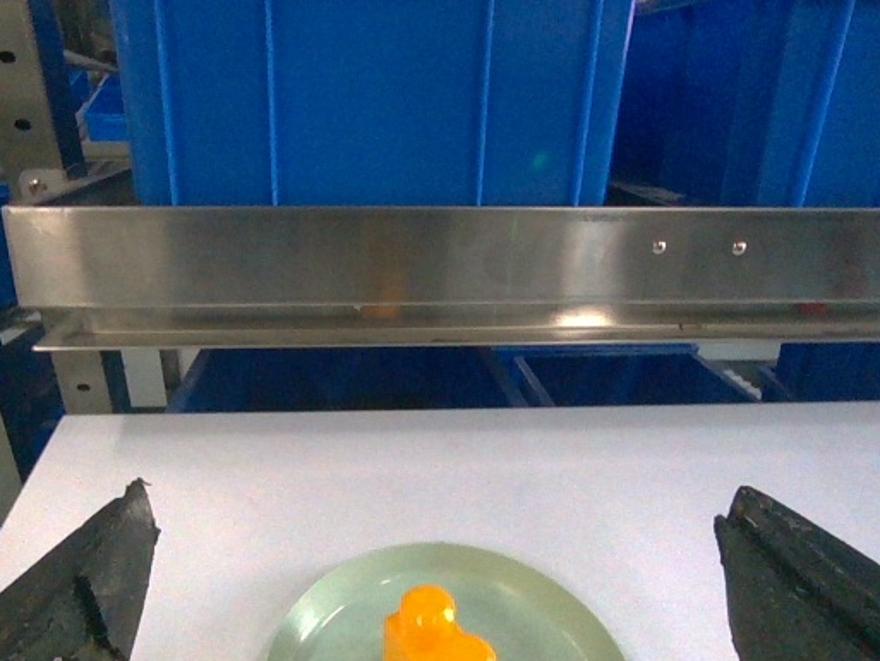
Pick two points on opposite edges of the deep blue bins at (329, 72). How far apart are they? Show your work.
True size ≈ 31.3 cm
Edges: (120, 72), (621, 72)
Size in pixels = 621 − 120 = 501 px
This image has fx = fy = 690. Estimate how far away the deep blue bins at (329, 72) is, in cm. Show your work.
Distance = focal length × true size ÷ size in pixels = 690 × 31.3 ÷ 501 = 43.1 cm
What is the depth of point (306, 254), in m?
0.46
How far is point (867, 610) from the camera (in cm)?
7.4
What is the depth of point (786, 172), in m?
0.47
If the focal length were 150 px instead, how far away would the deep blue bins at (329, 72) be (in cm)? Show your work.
Distance = focal length × true size ÷ size in pixels = 150 × 31.3 ÷ 501 = 9.4 cm
